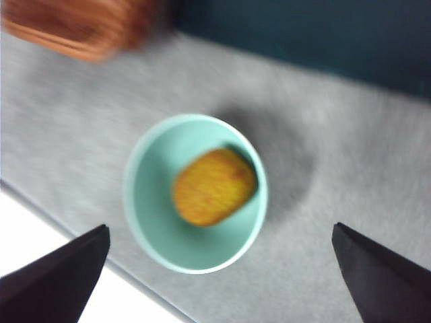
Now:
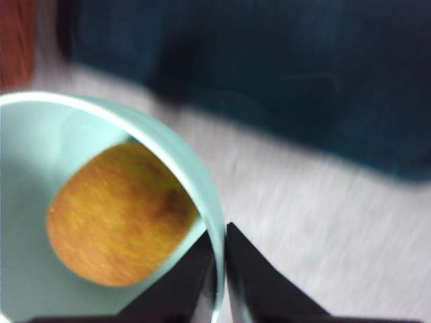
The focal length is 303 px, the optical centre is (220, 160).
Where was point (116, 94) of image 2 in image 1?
[204, 51]
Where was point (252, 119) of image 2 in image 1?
[306, 60]
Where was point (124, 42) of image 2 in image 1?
[216, 13]
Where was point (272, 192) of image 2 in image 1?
[318, 120]
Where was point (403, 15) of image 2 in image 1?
out of view
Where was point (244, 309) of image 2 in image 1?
on the gripper
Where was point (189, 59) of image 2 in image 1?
[261, 21]
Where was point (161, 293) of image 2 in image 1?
on the gripper
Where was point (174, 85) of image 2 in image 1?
[248, 40]
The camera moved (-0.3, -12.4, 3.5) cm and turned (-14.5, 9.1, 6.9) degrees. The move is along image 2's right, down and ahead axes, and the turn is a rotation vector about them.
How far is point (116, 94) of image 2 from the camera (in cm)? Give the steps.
In image 1: (204, 51)
Lens distortion: small
With the camera's turn undone = (204, 51) rotated by (14.5, -9.1, -6.9) degrees = (128, -45)
Disparity in y = -45 - 94 = -139 px
Pixels from centre = -45 - 160 = -205 px
Depth = (focal length * move down - pixels from centre * move ahead) / disparity = (303 * (-12.4) - (-205) * 3.5) / (-139) = (-3757.2 - (-717.5)) / (-139) = -3039.7 / (-139) = 21.9 cm
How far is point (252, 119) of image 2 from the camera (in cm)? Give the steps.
In image 1: (306, 60)
Lens distortion: small
With the camera's turn undone = (306, 60) rotated by (14.5, -9.1, -6.9) degrees = (245, -38)
Disparity in y = -38 - 119 = -157 px
Pixels from centre = -38 - 160 = -198 px
Depth = (focal length * move down - pixels from centre * move ahead) / disparity = (303 * (-12.4) - (-198) * 3.5) / (-157) = (-3757.2 - (-693)) / (-157) = -3064.2 / (-157) = 19.5 cm
